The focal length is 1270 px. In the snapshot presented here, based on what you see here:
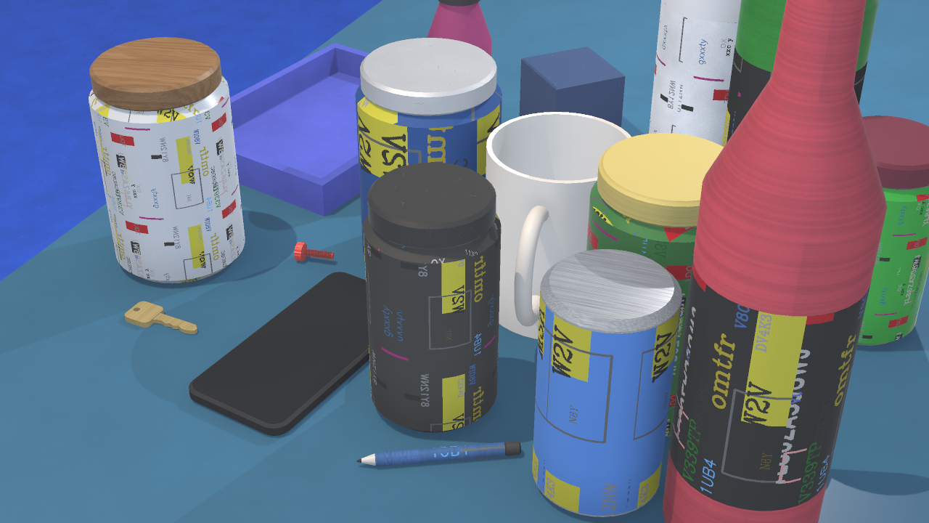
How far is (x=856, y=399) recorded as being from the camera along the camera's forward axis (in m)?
0.710

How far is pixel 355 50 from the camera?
3.428 ft

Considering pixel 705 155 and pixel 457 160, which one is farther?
pixel 457 160

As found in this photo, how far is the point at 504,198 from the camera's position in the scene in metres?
0.719

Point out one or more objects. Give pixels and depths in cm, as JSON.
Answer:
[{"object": "jar", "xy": [168, 158], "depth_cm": 74.8}, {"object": "pen", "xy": [443, 454], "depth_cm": 66.2}]

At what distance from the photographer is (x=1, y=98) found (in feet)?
8.157

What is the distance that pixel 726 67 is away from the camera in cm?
79.3

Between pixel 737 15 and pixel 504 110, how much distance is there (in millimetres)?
272

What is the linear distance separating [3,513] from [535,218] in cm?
31.3

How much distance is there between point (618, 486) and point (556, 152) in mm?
241

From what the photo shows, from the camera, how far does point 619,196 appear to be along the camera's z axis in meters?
0.613

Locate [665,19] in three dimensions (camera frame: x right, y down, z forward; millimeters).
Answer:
(128, -153, 804)

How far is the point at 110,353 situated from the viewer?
74.3 cm

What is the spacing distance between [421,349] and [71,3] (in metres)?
2.493

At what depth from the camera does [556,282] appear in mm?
590

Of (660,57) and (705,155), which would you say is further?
(660,57)

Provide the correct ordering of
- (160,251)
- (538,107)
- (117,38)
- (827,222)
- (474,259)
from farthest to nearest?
(117,38)
(538,107)
(160,251)
(474,259)
(827,222)

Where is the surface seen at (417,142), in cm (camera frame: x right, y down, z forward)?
(-2.7, -6.9, 73.9)
